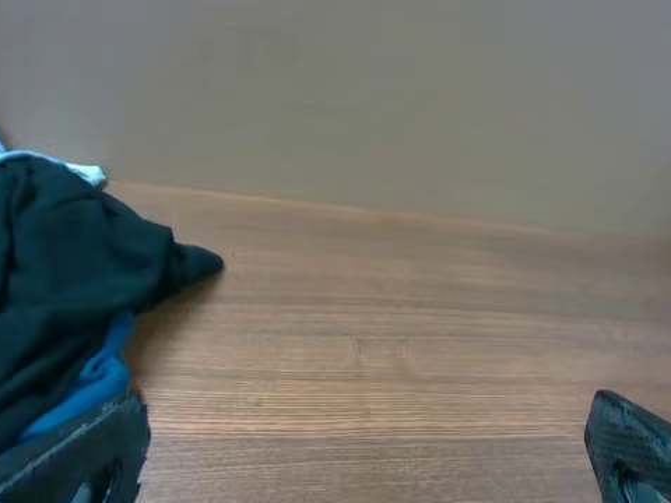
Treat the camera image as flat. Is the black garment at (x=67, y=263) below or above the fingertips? above
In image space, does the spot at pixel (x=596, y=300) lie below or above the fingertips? above
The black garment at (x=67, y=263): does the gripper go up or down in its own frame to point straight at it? down
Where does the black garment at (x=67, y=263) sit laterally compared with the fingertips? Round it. left by 20 centimeters
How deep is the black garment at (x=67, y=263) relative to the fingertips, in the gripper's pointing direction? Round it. about 19 centimeters
